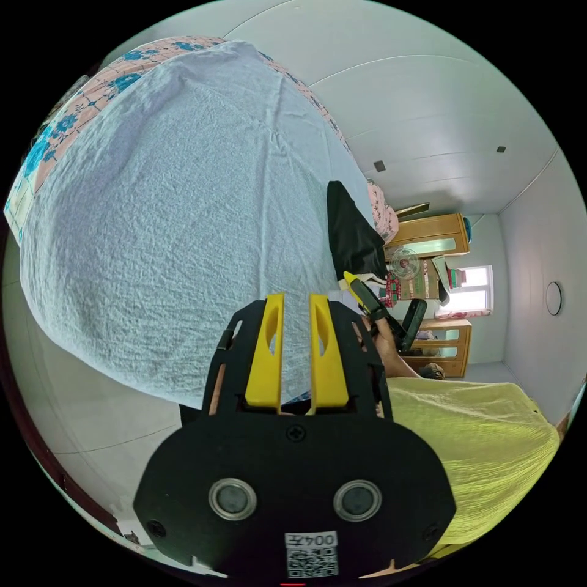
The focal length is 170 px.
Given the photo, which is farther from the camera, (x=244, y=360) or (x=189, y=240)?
(x=189, y=240)

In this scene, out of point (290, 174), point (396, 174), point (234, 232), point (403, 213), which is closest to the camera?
point (234, 232)

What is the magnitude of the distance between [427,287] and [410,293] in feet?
1.036

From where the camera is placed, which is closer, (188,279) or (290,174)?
(188,279)

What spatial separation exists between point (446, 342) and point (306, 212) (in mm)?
3449

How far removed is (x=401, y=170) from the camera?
138.0cm

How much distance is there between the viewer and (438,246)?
232.8cm

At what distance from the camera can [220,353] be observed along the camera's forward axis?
0.254 feet

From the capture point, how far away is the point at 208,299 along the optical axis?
19.6 centimetres

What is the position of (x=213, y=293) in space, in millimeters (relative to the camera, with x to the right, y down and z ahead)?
(-105, -8, 201)

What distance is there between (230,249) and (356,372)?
8.63 inches

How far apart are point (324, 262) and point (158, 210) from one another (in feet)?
1.241

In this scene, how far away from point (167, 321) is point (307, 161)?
0.530m

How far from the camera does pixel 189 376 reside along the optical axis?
166 millimetres

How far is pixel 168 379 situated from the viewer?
14.6cm

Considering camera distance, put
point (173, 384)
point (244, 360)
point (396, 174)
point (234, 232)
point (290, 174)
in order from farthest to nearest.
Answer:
point (396, 174), point (290, 174), point (234, 232), point (173, 384), point (244, 360)

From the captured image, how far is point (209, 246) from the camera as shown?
199 mm

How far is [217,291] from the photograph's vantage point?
20.6 centimetres

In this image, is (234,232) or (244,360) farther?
(234,232)

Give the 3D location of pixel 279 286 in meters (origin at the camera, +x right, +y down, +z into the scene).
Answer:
(-0.030, -0.023, 0.300)

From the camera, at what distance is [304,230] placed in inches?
14.76

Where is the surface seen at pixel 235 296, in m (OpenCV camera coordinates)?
(-0.084, -0.004, 0.227)

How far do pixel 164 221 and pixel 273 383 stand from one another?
8.09 inches
